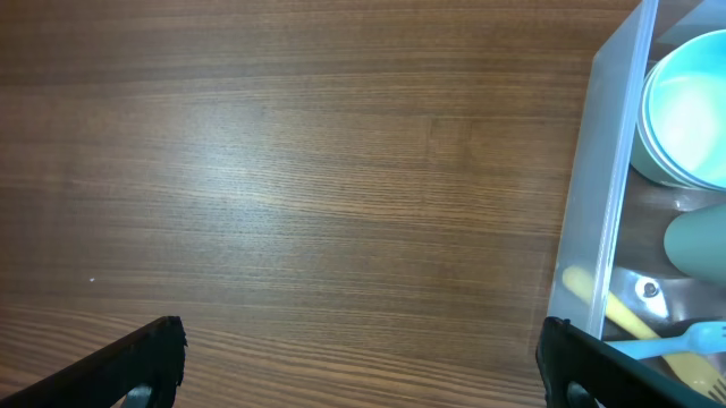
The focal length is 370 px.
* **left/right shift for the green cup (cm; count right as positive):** +25.2
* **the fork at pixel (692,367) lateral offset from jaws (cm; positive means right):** +26.6
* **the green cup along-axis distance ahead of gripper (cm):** 16.7
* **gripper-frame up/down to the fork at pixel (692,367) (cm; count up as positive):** -17.6
